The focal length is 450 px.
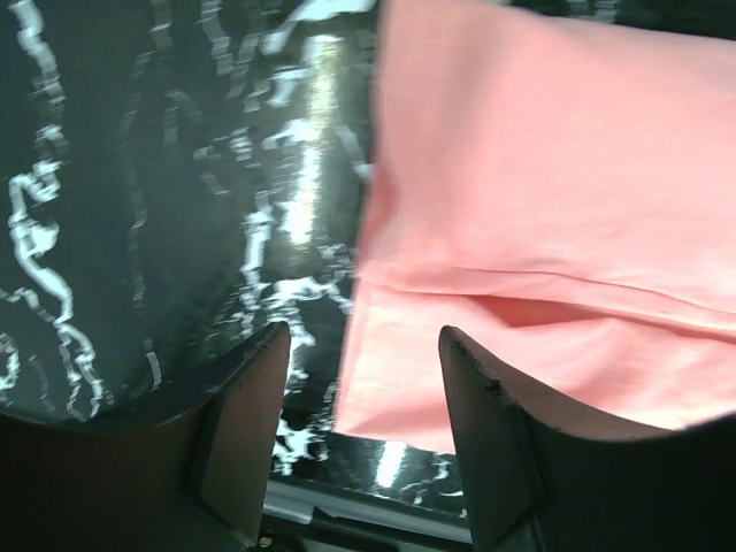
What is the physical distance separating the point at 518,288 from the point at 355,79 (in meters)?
0.111

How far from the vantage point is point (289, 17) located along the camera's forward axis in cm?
16.8

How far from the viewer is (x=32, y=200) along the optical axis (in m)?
0.220

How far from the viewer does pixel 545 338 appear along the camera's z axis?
0.693 feet

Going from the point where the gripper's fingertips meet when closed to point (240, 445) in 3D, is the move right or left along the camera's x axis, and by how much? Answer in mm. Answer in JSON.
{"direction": "left", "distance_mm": 26}

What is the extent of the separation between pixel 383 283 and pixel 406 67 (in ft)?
0.292

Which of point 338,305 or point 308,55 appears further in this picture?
point 338,305

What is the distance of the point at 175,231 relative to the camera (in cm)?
22.0

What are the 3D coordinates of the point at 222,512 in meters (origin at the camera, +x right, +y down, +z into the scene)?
(-0.029, 0.045, 0.086)

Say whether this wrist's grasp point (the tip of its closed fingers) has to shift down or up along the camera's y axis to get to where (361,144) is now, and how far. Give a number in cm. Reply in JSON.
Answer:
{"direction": "up", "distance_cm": 7.6}

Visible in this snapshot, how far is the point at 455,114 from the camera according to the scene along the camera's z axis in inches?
6.99

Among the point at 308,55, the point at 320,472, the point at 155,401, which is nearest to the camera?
the point at 155,401

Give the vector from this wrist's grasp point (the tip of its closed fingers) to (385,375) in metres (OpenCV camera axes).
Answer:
(0.011, 0.032, 0.094)

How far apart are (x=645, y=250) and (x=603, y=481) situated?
0.174 m

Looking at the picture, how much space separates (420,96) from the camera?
17.6 cm

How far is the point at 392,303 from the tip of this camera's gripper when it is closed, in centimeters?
6.4

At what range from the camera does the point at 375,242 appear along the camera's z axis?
196 millimetres

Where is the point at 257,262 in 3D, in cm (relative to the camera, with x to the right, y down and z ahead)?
(-5.6, -0.9, 22.3)

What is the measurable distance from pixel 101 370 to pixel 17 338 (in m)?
0.053

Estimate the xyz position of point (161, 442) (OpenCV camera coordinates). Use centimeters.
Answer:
(-2.9, 2.2, 6.1)

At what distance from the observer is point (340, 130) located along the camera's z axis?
0.612 ft

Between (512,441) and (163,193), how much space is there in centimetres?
19.3

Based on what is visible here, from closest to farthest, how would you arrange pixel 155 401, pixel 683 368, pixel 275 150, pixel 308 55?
1. pixel 155 401
2. pixel 308 55
3. pixel 275 150
4. pixel 683 368

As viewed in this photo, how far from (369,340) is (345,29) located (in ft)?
0.469

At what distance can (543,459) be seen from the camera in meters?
0.064

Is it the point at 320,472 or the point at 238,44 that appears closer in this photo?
the point at 238,44

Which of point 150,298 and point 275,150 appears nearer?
point 275,150
